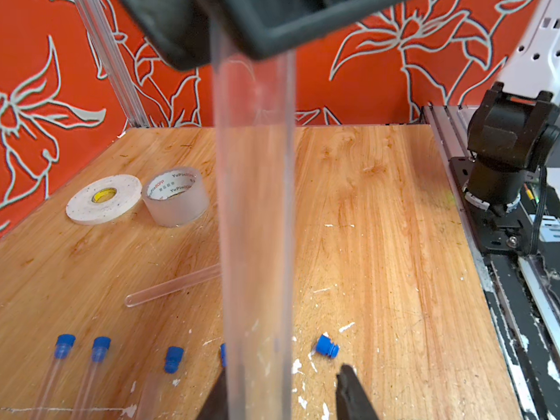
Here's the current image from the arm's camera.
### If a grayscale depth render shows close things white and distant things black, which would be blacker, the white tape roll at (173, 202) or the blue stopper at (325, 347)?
the white tape roll

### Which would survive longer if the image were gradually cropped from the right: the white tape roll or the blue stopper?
the white tape roll

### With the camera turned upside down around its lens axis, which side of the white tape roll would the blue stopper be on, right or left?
left

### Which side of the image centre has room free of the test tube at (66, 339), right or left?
right

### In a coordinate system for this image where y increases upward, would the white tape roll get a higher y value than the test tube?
yes

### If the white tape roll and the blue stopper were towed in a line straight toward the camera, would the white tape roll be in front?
no

